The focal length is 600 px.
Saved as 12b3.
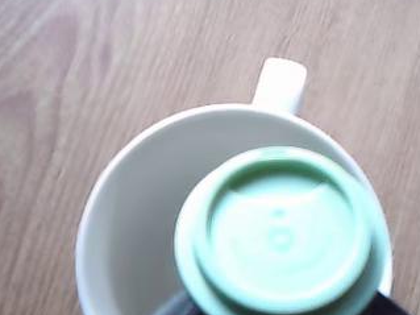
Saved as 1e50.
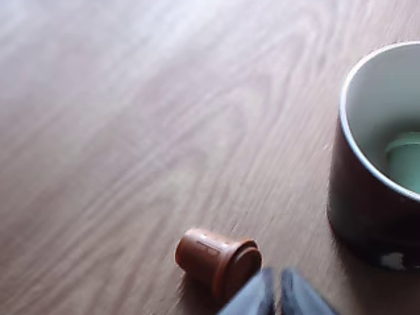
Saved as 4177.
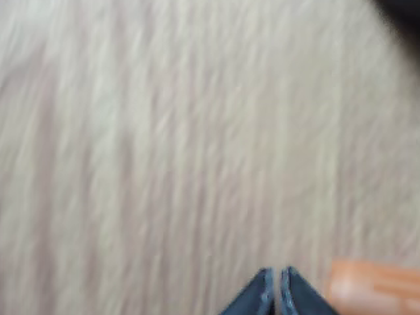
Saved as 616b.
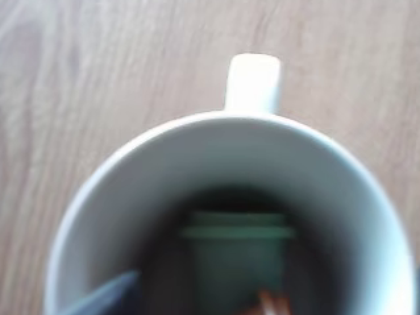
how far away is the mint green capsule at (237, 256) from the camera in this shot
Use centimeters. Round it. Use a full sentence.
The distance between the lens and the mint green capsule at (237, 256) is 18 centimetres.

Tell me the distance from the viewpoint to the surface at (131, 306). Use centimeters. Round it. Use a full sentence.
The surface at (131, 306) has a depth from the camera of 13 centimetres.

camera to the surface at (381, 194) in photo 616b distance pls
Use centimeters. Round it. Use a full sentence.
The range from the camera to the surface at (381, 194) in photo 616b is 14 centimetres.

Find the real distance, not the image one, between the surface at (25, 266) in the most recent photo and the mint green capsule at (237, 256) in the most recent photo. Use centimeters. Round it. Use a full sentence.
Between the surface at (25, 266) in the most recent photo and the mint green capsule at (237, 256) in the most recent photo, the distance is 8 centimetres.

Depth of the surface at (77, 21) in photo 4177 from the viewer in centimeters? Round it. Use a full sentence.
Along the camera's viewing axis, the surface at (77, 21) in photo 4177 is 14 centimetres out.

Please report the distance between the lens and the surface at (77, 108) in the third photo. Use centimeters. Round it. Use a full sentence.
The camera sees the surface at (77, 108) in the third photo at a depth of 14 centimetres.

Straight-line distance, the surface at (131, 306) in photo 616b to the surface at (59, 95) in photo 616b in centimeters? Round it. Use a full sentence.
A string stretched from the surface at (131, 306) in photo 616b to the surface at (59, 95) in photo 616b would measure 13 centimetres.

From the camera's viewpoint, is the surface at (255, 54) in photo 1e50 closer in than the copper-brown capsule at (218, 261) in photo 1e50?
nope

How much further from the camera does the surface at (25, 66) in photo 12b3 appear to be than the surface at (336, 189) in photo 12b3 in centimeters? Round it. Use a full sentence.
Depth-wise, the surface at (25, 66) in photo 12b3 exceeds the surface at (336, 189) in photo 12b3 by 15 centimetres.

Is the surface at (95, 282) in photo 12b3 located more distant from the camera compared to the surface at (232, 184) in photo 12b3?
yep

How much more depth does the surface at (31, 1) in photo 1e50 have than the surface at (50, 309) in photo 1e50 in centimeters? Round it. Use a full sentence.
Behind the surface at (50, 309) in photo 1e50, at a greater camera distance, sits the surface at (31, 1) in photo 1e50, by 10 centimetres.

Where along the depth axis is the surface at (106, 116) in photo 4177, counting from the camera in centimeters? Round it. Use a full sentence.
The depth at the surface at (106, 116) in photo 4177 is 14 centimetres.

